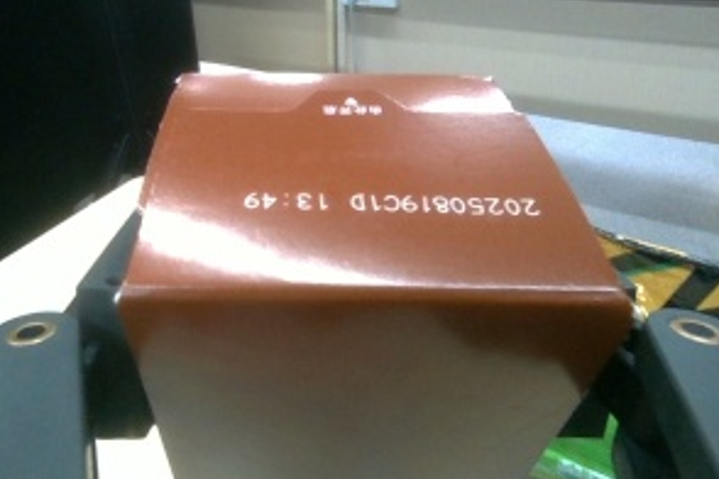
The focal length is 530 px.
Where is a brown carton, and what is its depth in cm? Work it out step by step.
Pixel: (363, 267)
Edge pixels: (125, 277), (617, 277)
Span in the image = 617 − 125 = 492 px
Real span ≈ 6.0 cm
Depth = focal length × real span / span in the image = 530 × 6.0 / 492 = 6.5 cm
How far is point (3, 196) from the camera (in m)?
1.298
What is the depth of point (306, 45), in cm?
176.5
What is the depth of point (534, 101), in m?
1.460
